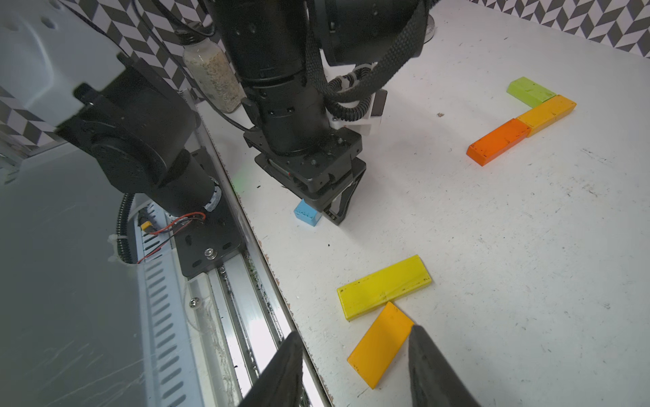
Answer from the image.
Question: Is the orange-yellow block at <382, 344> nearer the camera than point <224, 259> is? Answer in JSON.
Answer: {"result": true}

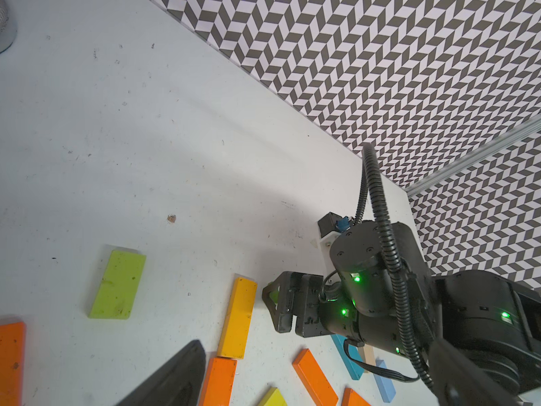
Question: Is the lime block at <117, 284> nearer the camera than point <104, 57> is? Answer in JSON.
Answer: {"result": true}

